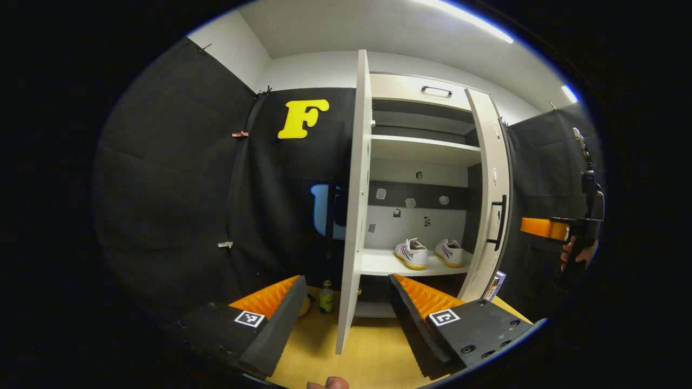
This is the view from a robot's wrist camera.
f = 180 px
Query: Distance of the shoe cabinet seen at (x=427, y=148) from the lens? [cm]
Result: About 55.0 cm
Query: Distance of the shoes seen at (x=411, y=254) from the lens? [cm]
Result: About 50.2 cm
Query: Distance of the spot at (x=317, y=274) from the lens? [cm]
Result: About 92.9 cm
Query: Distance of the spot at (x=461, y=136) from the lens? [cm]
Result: About 68.9 cm
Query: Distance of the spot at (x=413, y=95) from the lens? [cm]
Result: About 47.1 cm
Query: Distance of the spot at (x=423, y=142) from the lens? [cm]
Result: About 50.6 cm
